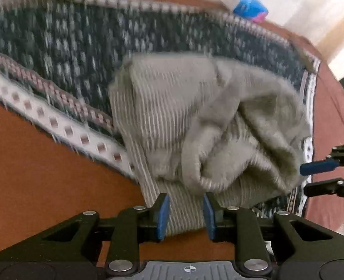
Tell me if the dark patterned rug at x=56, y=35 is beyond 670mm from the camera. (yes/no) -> No.
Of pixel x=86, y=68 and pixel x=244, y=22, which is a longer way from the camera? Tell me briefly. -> Pixel x=244, y=22 is farther.
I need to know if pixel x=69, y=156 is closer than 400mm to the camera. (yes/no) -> Yes.
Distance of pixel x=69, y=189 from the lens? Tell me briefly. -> Somewhere near 206mm.
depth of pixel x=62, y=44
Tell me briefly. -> Its depth is about 276mm.
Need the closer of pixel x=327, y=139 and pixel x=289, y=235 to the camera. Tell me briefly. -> Should be pixel x=289, y=235.
